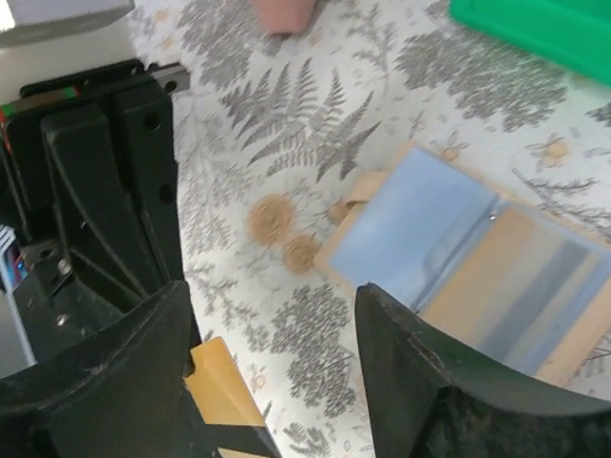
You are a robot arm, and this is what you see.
Operator: I'd like the distance from the camera to the surface at (225, 256). Answer in centimeters. Format: JSON
Robot: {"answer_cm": 39.8}
Operator: Find the distance between the surface at (241, 92) and the camera. Answer in centimeters. Format: JSON
Robot: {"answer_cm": 45.1}
Operator: Depth to the surface at (280, 370), please. Answer in centimeters. Format: JSON
Robot: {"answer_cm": 34.4}
